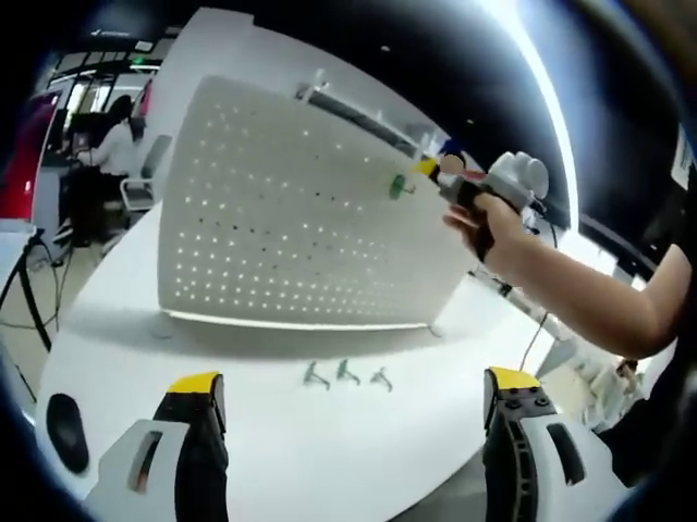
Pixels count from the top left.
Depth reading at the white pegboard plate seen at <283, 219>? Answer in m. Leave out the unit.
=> 0.322
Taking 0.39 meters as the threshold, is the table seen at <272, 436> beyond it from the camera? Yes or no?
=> no
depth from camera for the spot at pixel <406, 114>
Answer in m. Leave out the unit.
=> 2.808
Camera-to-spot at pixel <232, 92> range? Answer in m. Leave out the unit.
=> 0.199
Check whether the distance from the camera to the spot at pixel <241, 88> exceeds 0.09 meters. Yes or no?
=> yes
